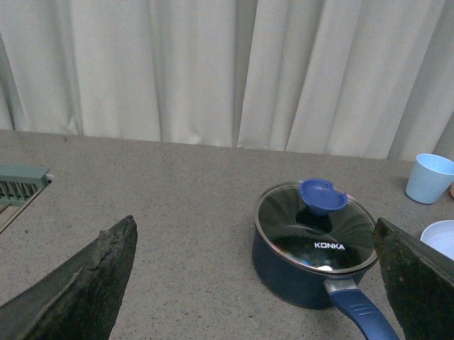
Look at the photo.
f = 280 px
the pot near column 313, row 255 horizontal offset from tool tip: Right by 0.091 metres.
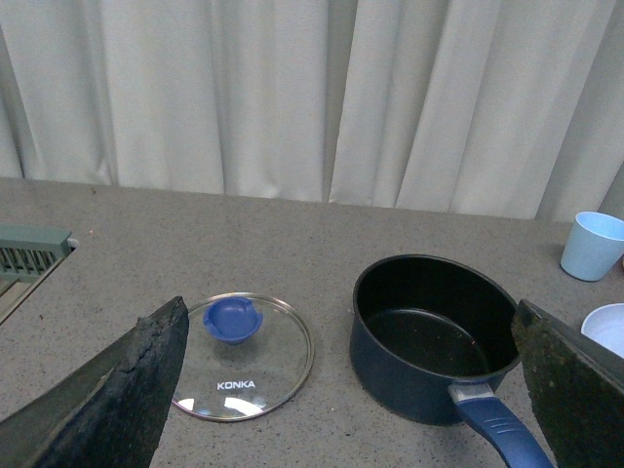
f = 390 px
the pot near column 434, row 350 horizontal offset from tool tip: Right by 0.128 metres.
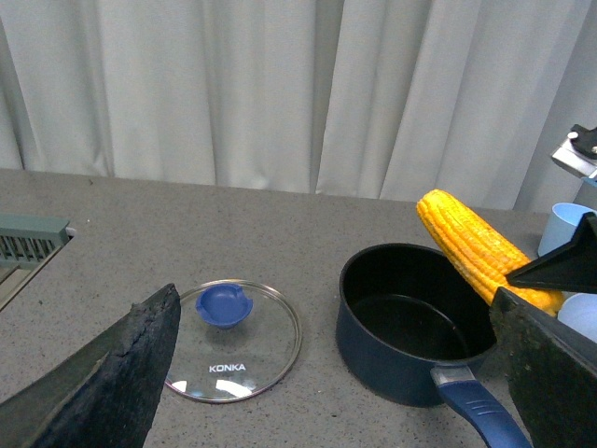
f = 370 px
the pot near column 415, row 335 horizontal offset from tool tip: Right by 0.128 metres.
